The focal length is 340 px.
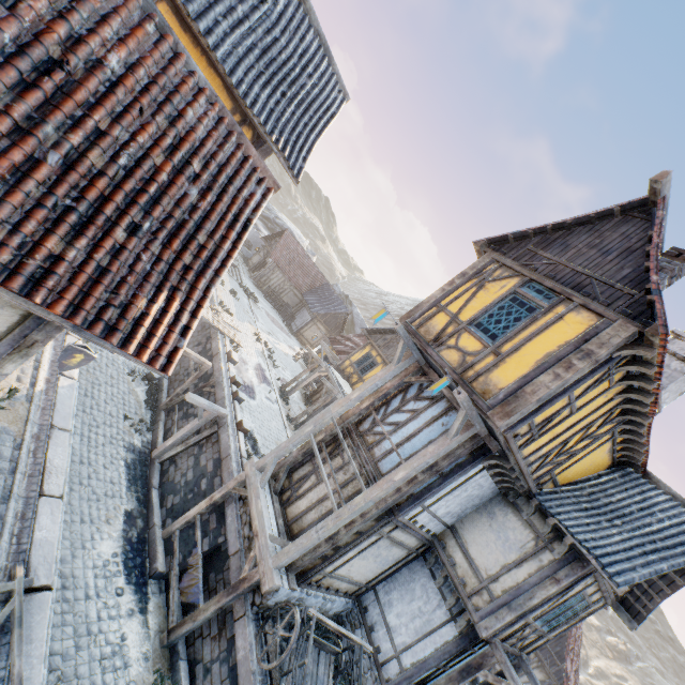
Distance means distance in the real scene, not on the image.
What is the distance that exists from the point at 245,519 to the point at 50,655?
4.27 m

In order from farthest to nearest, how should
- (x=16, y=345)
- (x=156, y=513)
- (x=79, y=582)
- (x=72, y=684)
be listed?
(x=156, y=513), (x=79, y=582), (x=72, y=684), (x=16, y=345)

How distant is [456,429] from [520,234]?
5.36 meters

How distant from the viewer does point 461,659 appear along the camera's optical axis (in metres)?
8.90

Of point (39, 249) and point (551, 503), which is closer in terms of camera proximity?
point (39, 249)

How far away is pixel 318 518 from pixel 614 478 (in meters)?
8.25

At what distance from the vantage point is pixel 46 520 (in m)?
5.50

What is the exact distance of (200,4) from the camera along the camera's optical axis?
21.9 ft

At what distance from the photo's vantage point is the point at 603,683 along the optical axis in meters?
44.7

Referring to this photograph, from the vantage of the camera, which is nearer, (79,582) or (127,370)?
(79,582)

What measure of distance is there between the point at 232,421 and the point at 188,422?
2.19 m

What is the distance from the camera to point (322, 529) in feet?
25.8

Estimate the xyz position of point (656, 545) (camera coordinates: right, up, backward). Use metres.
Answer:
(7.22, -4.66, -7.87)

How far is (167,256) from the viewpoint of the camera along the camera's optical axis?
4.84 metres

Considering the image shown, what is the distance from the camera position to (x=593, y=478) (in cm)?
944

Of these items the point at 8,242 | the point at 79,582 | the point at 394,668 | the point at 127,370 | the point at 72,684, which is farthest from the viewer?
the point at 127,370

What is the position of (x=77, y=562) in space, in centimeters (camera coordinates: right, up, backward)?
(-635, -527, -821)

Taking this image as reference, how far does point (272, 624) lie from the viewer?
8.07 m

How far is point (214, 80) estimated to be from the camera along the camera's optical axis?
7.63m

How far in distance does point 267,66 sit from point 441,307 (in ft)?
23.9

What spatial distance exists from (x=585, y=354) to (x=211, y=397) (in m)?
12.9

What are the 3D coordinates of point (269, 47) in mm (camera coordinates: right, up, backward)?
(-1773, 7130, -8281)
